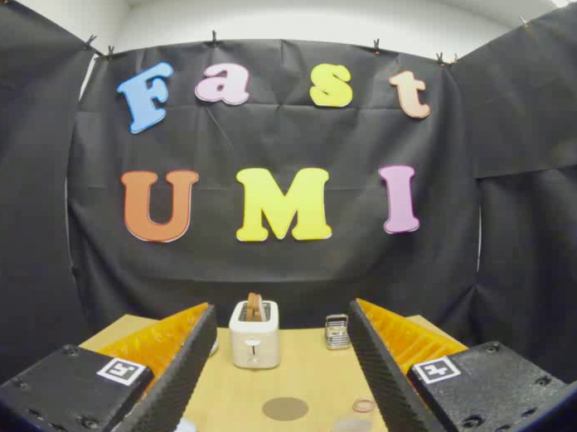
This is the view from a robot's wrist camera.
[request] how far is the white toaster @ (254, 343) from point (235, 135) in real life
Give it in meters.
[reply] 0.802 meters
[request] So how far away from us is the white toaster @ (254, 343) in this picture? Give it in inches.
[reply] 22.7 inches
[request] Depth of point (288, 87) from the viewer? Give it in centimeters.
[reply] 98.4 centimeters
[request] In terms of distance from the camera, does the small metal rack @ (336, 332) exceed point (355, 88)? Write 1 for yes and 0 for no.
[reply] 0
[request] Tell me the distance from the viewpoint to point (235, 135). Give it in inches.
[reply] 37.7 inches
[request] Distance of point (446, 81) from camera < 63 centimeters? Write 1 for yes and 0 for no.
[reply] 0
